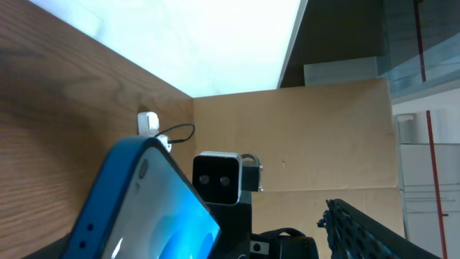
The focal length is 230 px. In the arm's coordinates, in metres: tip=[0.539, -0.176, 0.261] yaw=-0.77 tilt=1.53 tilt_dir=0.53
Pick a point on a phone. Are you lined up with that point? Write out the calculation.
Phone: pixel (160, 225)
Spot straight below the gripper: (192, 214)
Gap right in the image ~ -0.024 m
Gap up in the image ~ -0.017 m
Image right, in the arm's axes = (cos(yaw), sin(yaw)) = (cos(-0.77), sin(-0.77)) = (0.718, -0.696)
Image up, in the arm's axes = (-sin(yaw), cos(yaw)) = (0.696, 0.718)
Move = gap right * image right + gap up * image up = -0.024 * (0.718, -0.696) + (-0.017) * (0.696, 0.718) = (-0.029, 0.004) m
Target = tip + move = (0.539, -0.176) + (-0.029, 0.004) = (0.510, -0.172) m
Length of the move = sqrt((-0.029)**2 + 0.004**2) = 0.029 m
Lined up (within 0.02 m)? 0.029 >= 0.02, so no
